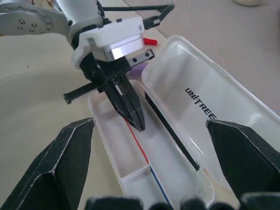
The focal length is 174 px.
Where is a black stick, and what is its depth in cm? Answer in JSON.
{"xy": [172, 131], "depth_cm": 23.1}
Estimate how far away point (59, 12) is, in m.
0.192
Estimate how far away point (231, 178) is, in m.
0.080
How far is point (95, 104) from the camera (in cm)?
26.7
